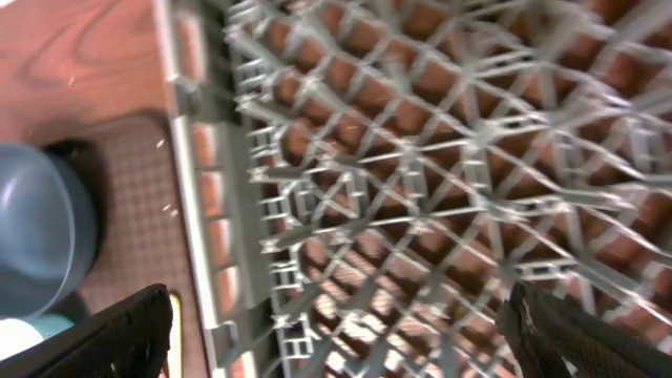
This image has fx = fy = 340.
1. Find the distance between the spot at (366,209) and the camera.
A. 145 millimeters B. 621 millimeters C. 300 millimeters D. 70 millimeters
C
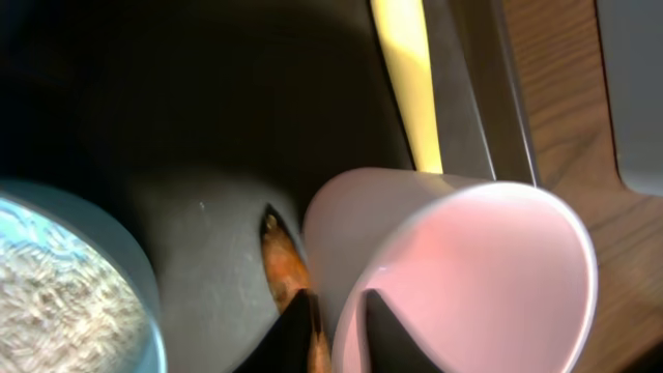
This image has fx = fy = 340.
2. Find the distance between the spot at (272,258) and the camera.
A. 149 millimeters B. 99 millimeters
A
